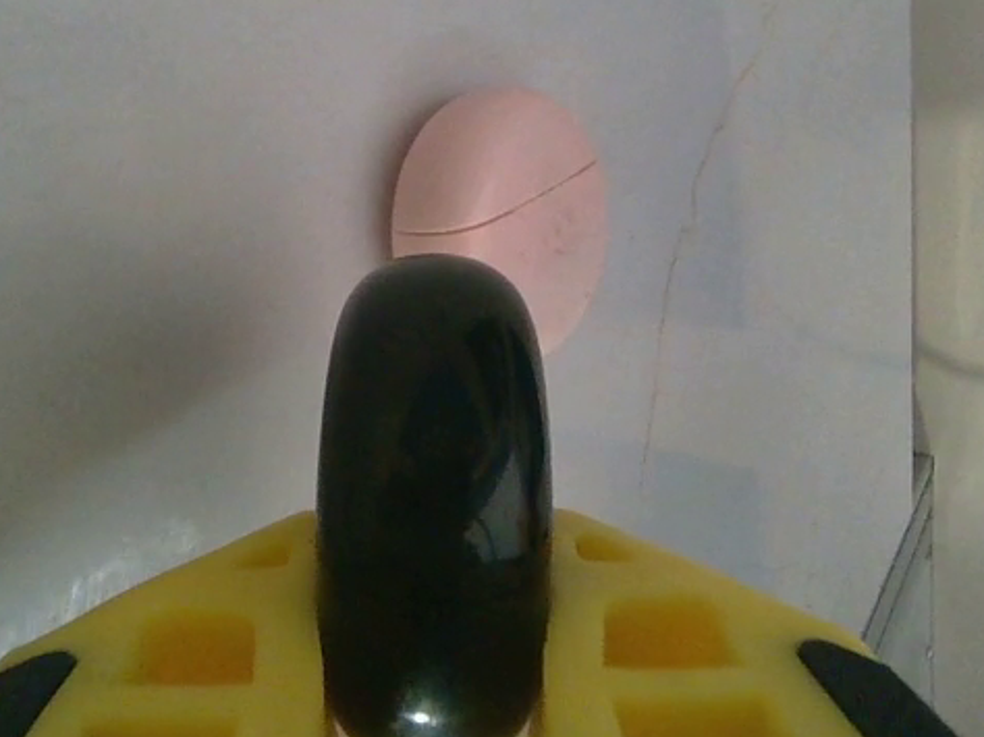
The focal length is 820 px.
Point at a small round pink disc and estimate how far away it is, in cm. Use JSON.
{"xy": [501, 185], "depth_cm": 13.2}
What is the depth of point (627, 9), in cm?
19.9
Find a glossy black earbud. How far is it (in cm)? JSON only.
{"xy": [432, 505], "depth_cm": 6.3}
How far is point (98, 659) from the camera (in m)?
0.06
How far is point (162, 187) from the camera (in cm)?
10.8
